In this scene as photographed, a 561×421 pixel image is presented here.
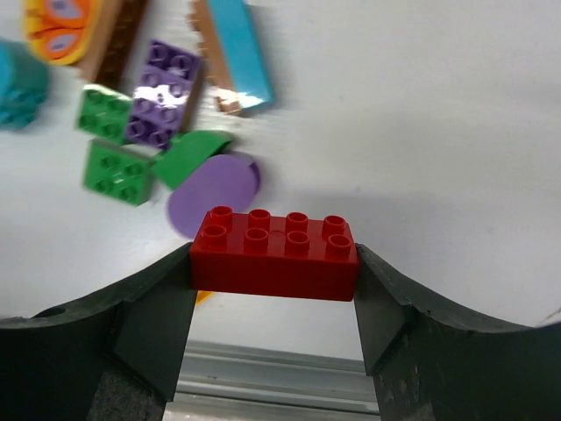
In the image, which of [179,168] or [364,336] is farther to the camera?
[179,168]

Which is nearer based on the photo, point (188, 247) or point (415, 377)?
point (415, 377)

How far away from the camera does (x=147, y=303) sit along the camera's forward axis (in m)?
0.094

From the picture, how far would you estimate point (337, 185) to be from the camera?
0.790 feet

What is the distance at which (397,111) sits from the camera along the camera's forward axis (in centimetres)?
22.8

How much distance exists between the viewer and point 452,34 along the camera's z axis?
21.6 centimetres

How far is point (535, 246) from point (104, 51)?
312 mm

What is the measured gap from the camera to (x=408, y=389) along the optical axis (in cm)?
7.7

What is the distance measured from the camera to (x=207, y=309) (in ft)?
0.876

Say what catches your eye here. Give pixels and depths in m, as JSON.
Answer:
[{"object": "desk", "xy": [421, 132], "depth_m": 0.230}, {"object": "green brick", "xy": [113, 171], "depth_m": 0.225}, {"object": "red brick", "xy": [274, 256], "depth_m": 0.125}]

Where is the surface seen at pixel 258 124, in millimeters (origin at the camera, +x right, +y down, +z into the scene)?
(-20, -56, 233)

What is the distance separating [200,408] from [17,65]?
0.283 meters

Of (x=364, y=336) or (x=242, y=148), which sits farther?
(x=242, y=148)

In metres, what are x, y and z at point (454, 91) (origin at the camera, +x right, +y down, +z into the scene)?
(0.109, -0.076, 0.223)

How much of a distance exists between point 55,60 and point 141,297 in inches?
7.18

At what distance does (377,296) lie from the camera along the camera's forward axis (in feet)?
0.336

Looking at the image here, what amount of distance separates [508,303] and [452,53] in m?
0.186

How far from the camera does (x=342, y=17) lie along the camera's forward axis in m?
0.216
